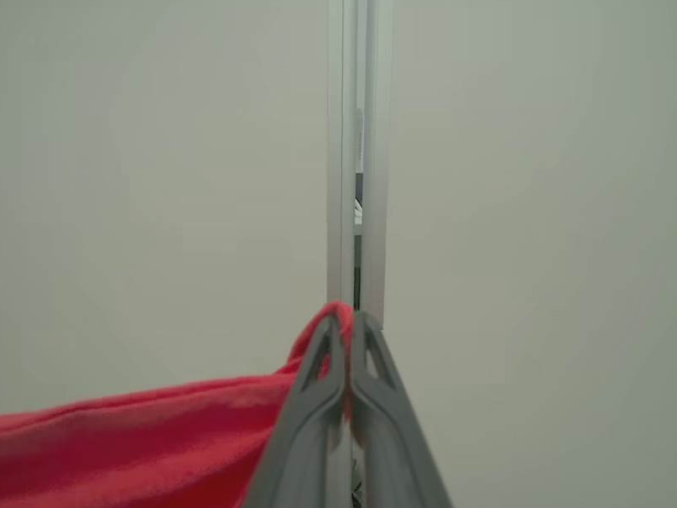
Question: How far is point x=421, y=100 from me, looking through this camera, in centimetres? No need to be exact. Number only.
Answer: 55

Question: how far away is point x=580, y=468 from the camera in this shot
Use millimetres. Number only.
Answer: 502

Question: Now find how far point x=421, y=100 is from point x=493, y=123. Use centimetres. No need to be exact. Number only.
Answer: 10

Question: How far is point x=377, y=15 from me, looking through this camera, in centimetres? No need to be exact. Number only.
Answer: 56

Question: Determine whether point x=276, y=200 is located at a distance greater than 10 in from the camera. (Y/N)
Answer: Y.

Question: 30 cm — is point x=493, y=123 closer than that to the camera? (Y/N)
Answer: N.

